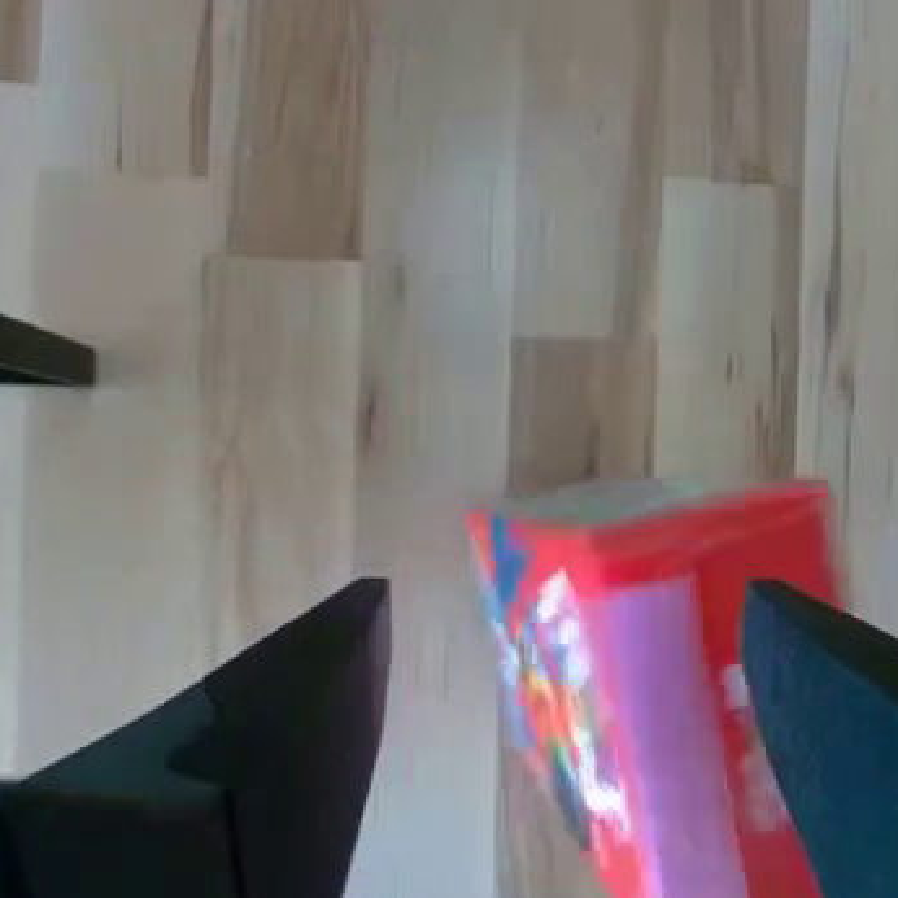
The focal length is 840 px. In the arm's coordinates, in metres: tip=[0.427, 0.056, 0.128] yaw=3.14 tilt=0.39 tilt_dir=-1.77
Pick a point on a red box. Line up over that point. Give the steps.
Red box: pixel (618, 559)
Going straight down, the gripper lands at: (556, 600)
Gap right in the image ≈ 0.008 m
Gap up in the image ≈ 0.007 m
Image right, in the arm's axes = (cos(yaw), sin(yaw)) = (cos(3.14), sin(3.14)) = (-1.000, 0.002)
Image up, in the arm's axes = (-sin(yaw), cos(yaw)) = (-0.002, -1.000)
Move = gap right · image right + gap up · image up = 0.008 · (-1.000, 0.002) + 0.007 · (-0.002, -1.000) = (-0.008, -0.007) m
New position = tip + move = (0.427, 0.056) + (-0.008, -0.007) = (0.419, 0.049) m
Length of the move = √((-0.008)² + (-0.007)²) = 0.011 m
Lined up already (within 0.02 m)? 0.011 < 0.02, so yes
